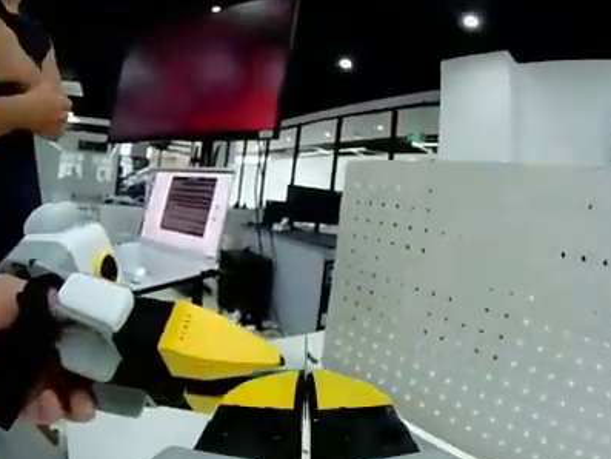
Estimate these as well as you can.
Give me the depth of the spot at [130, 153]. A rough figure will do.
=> 5.0 m.
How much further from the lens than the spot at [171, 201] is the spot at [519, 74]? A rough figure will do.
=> 1.3 m.
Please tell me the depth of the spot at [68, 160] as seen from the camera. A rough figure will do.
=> 4.7 m.
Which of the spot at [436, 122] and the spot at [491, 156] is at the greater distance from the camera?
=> The spot at [436, 122].
